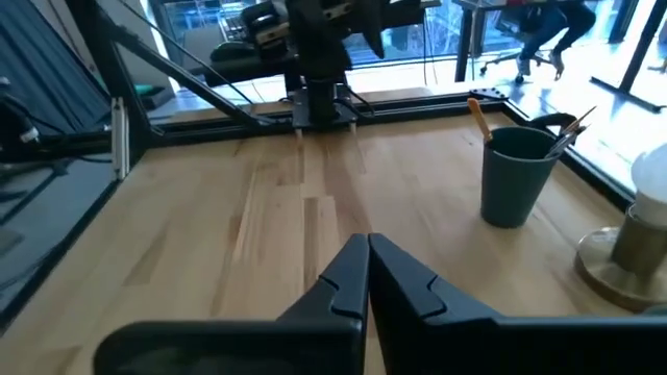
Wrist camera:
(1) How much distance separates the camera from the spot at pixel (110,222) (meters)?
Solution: 0.488 meters
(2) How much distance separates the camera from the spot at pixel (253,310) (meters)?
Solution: 0.351 meters
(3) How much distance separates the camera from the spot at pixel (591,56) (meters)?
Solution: 3.337 meters
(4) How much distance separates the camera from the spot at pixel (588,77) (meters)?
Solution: 3.034 meters
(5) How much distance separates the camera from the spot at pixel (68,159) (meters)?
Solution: 0.674 meters
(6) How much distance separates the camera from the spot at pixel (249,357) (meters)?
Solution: 0.035 meters
